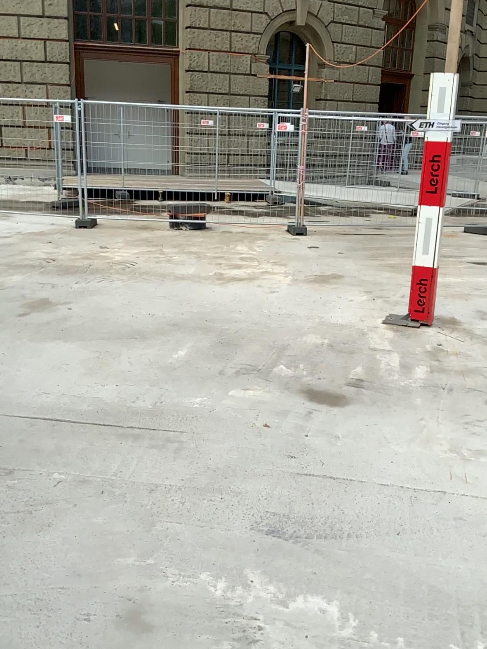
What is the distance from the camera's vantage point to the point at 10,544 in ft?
7.94

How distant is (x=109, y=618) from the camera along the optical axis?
6.78 feet

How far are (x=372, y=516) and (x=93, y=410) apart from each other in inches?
64.2

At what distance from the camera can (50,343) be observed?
15.1ft

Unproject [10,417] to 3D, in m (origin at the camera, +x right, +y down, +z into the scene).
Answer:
(-1.21, 0.48, 3.45)

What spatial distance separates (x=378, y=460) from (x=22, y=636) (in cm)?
175

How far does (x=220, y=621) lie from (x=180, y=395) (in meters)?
1.85

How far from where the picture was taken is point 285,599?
2175mm

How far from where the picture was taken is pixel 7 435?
3.25 meters

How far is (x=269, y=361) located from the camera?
445 cm

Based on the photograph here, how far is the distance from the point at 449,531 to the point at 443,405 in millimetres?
1371

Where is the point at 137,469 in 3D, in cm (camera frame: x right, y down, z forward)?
(-47, 65, 297)

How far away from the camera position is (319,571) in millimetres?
2316

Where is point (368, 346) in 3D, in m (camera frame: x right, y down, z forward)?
(0.93, 0.16, 4.88)

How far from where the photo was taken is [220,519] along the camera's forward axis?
261cm

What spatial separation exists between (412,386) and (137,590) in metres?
2.44

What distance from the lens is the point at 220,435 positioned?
3341mm
